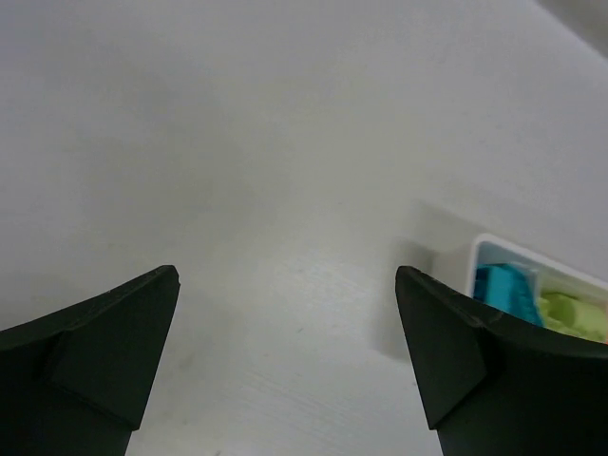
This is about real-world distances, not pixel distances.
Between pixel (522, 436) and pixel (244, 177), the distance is 25cm.
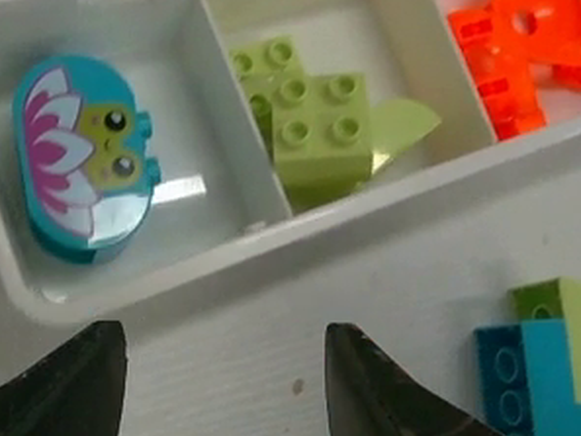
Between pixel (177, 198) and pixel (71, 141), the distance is 5cm.
